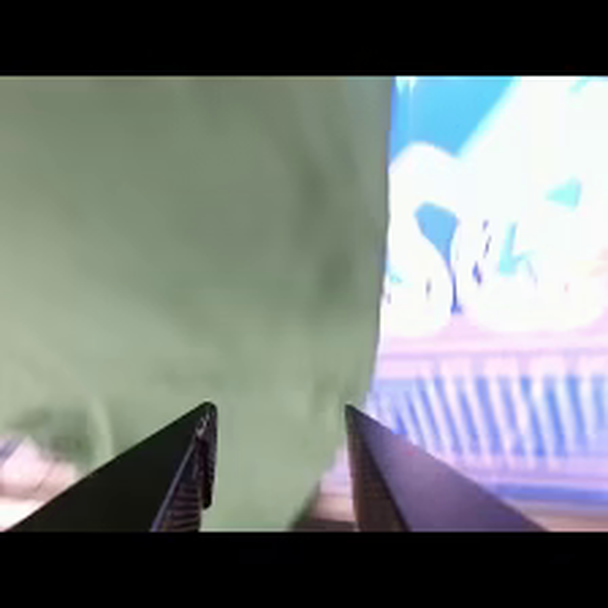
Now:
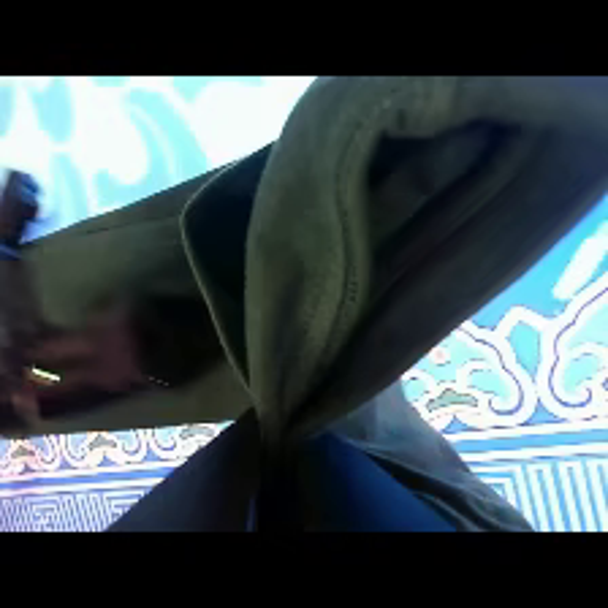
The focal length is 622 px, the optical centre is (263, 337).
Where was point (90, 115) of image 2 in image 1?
out of view
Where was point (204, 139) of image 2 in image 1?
out of view
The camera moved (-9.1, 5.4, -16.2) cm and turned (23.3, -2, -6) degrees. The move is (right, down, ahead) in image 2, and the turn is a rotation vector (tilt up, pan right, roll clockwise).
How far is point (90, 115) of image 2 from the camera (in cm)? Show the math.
In image 1: out of view, so can't triangulate
Estimated depth ≈ 51.3 cm
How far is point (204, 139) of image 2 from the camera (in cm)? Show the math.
In image 1: out of view, so can't triangulate
Estimated depth ≈ 47.4 cm
